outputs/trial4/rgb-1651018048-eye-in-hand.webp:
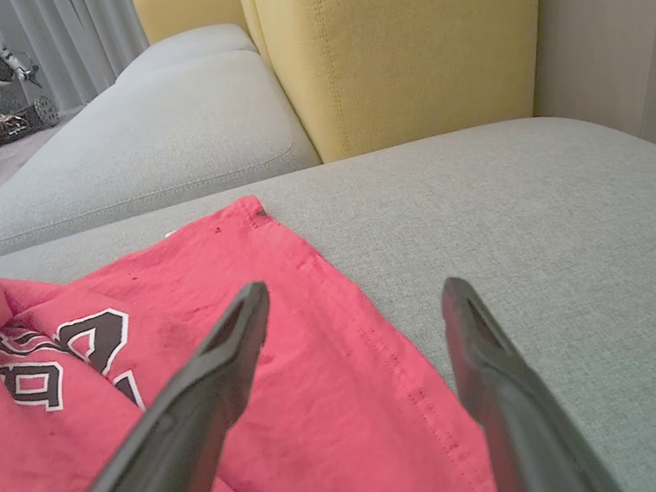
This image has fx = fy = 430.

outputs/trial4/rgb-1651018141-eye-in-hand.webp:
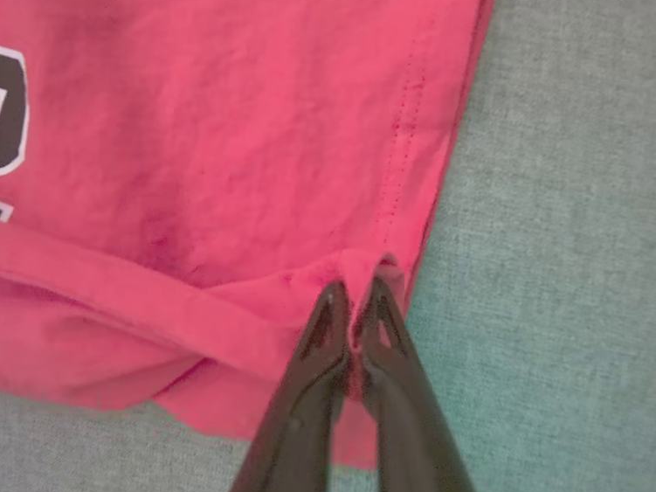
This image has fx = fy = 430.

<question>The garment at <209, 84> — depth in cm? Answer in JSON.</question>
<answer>{"value_cm": 15.1}</answer>
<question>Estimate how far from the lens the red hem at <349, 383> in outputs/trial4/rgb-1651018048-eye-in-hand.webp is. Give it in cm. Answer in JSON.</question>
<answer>{"value_cm": 21.1}</answer>
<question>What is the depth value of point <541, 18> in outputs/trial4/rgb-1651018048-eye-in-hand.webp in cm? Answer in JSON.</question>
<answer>{"value_cm": 56.4}</answer>
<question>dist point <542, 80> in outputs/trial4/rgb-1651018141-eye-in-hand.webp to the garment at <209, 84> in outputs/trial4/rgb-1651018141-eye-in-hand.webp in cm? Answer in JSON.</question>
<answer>{"value_cm": 11.3}</answer>
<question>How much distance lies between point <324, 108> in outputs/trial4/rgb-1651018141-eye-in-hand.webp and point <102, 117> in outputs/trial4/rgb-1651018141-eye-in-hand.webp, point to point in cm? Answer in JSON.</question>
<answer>{"value_cm": 7.6}</answer>
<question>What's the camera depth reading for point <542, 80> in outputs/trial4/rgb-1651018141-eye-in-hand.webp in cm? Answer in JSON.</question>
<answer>{"value_cm": 14.2}</answer>
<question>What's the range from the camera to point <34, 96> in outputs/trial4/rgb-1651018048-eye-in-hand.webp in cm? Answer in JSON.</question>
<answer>{"value_cm": 300.4}</answer>
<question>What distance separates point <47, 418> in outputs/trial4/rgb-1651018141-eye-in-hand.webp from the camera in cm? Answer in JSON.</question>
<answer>{"value_cm": 16.0}</answer>
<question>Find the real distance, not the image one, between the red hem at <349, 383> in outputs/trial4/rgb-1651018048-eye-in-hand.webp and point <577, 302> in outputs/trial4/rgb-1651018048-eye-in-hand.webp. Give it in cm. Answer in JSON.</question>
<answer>{"value_cm": 13.4}</answer>
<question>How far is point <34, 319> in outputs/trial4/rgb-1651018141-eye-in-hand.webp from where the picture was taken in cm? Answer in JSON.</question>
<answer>{"value_cm": 13.5}</answer>
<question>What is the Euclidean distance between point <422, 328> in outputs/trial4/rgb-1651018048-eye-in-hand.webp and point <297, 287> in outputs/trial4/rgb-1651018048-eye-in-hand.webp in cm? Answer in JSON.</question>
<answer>{"value_cm": 8.5}</answer>
